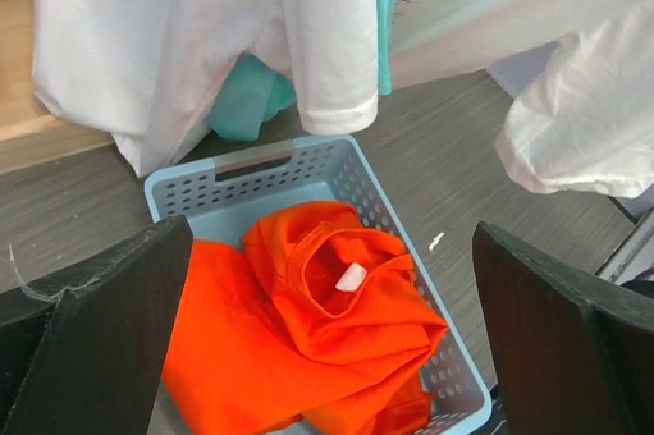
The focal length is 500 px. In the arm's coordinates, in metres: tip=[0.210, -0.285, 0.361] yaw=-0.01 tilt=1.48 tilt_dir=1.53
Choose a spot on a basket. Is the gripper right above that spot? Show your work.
Basket: at (223, 193)
Spot straight below the gripper: (234, 385)
Gap right in the image ≈ -0.024 m
Gap up in the image ≈ 0.190 m
Image right, in the arm's axes = (cos(yaw), sin(yaw)) = (cos(-0.01), sin(-0.01)) = (1.000, -0.010)
Image up, in the arm's axes = (-sin(yaw), cos(yaw)) = (0.010, 1.000)
Move = gap right · image right + gap up · image up = -0.024 · (1.000, -0.010) + 0.190 · (0.010, 1.000) = (-0.022, 0.190) m
Goal = tip + move = (0.210, -0.285) + (-0.022, 0.190) = (0.188, -0.095) m
Distance to move = √((-0.022)² + 0.190²) = 0.191 m
Lined up (within 0.02 m)? 0.191 ≥ 0.02, so no
